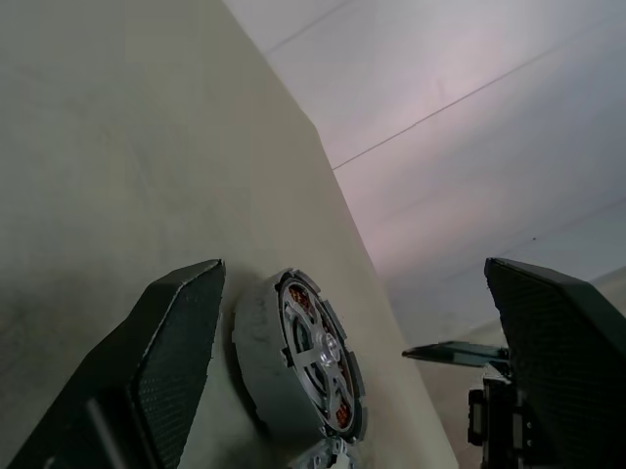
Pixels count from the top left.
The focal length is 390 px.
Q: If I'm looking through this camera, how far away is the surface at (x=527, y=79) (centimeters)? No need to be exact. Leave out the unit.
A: 86
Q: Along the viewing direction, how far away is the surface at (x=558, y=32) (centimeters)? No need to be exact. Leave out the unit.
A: 80
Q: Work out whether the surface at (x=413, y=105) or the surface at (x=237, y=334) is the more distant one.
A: surface at (x=413, y=105)
